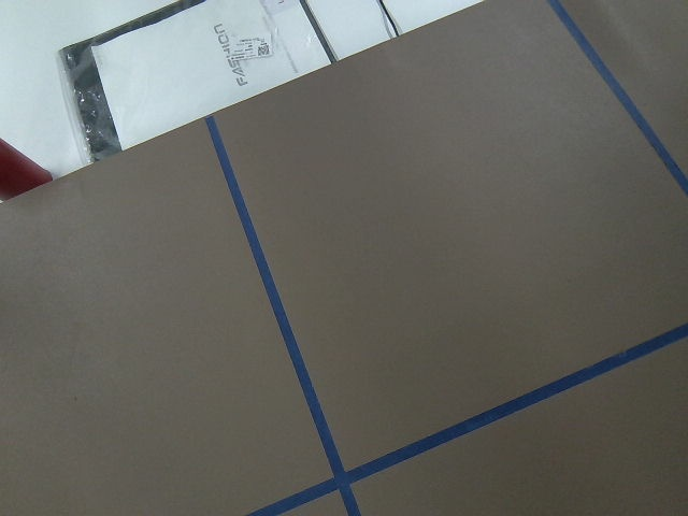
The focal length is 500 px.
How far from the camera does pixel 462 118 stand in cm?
51.7

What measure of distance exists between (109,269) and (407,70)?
378mm

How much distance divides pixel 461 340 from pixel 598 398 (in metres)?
0.12

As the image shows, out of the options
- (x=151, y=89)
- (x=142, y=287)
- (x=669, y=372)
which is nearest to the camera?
(x=669, y=372)

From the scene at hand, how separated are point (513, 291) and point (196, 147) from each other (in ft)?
1.18

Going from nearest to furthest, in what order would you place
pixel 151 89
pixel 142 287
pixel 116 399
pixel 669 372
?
pixel 669 372, pixel 116 399, pixel 142 287, pixel 151 89

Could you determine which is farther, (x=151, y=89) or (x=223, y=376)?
(x=151, y=89)

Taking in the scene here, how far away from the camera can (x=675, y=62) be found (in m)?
0.51

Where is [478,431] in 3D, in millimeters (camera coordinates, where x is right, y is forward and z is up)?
(114, 426, -145)

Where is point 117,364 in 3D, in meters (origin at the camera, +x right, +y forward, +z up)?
(-0.218, 0.480, -0.100)

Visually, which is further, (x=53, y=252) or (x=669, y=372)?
(x=53, y=252)

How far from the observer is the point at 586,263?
0.46 meters

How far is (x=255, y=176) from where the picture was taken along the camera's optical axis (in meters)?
0.53

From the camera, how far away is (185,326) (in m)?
0.48

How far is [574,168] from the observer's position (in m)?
0.49

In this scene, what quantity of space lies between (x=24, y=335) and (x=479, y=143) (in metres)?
0.50

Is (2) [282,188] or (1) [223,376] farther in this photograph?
(2) [282,188]

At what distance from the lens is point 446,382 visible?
441mm

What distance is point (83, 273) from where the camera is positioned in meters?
0.51

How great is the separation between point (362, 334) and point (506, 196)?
0.19 meters

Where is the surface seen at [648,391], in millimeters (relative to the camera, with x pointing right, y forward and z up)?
(256, 419, -110)

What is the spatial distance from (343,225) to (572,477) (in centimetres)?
29.7

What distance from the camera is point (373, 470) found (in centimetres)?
42.6
